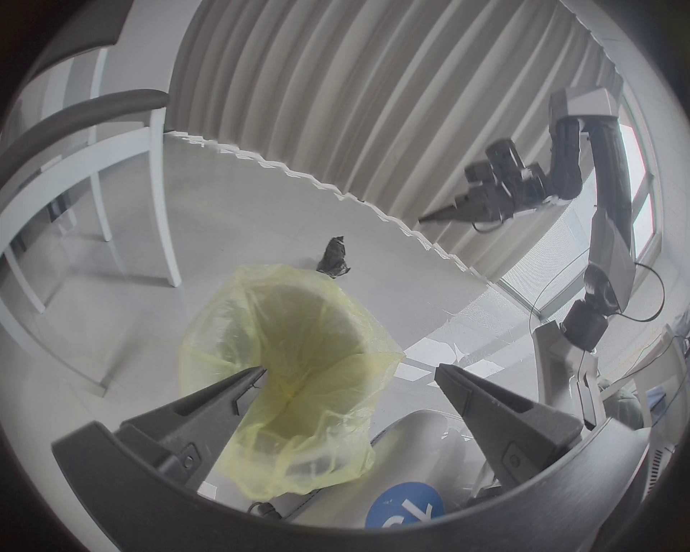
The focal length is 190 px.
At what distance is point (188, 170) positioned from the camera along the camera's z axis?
77.6cm

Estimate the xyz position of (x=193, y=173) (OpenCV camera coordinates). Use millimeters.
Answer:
(-851, -583, 780)

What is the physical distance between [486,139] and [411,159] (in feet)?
1.795

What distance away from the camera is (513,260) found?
1.154 metres

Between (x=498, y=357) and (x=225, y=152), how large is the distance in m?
2.262

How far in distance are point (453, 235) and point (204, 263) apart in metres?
1.539

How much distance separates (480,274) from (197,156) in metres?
2.372

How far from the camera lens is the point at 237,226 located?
2.146 ft

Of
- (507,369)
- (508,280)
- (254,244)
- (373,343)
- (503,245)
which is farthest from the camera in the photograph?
(508,280)

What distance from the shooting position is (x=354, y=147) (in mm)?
1089

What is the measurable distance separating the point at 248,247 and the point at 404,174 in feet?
3.586

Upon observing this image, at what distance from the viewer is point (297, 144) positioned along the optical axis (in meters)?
1.090

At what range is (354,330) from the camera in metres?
0.265

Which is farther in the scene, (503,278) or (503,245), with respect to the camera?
(503,278)

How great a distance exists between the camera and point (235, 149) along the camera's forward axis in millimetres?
1173

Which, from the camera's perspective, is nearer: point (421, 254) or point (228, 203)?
point (228, 203)

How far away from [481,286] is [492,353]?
70.0cm

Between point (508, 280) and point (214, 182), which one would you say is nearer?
point (214, 182)

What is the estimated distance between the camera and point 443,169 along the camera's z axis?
104.8 cm

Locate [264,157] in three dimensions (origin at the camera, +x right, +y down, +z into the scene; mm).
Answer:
(-601, -892, 1180)

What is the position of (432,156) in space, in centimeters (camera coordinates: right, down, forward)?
(57.0, -78.8, 101.7)

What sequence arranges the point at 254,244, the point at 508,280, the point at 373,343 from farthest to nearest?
the point at 508,280 > the point at 254,244 > the point at 373,343

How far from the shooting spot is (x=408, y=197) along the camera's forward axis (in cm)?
123.5
